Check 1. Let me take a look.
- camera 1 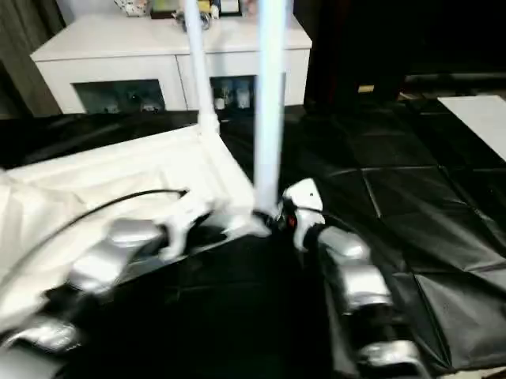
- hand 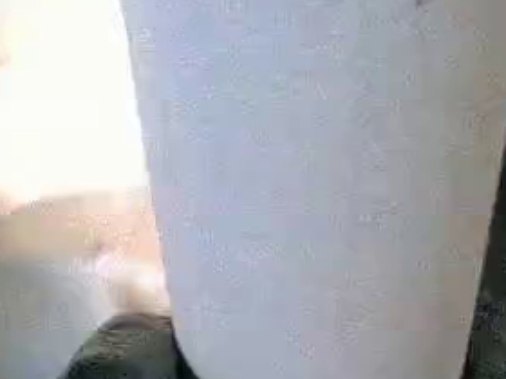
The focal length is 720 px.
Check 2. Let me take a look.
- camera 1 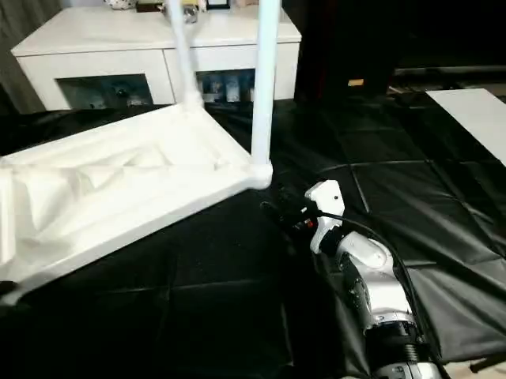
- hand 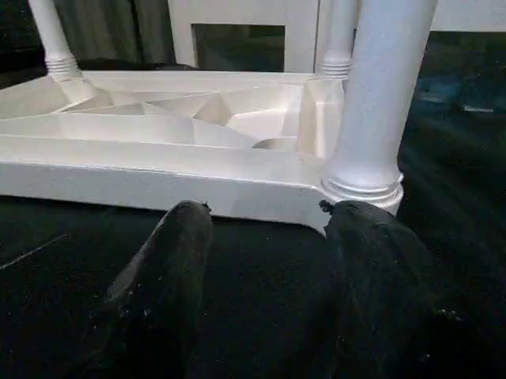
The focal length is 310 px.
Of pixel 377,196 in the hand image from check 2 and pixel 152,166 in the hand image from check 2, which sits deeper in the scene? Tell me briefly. Farther: pixel 152,166 in the hand image from check 2
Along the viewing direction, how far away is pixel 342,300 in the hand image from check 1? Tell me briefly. Roughly 2.9 inches from the viewpoint.
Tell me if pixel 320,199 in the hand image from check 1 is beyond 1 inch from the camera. yes
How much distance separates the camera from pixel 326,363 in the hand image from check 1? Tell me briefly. It's 3.1 inches away.
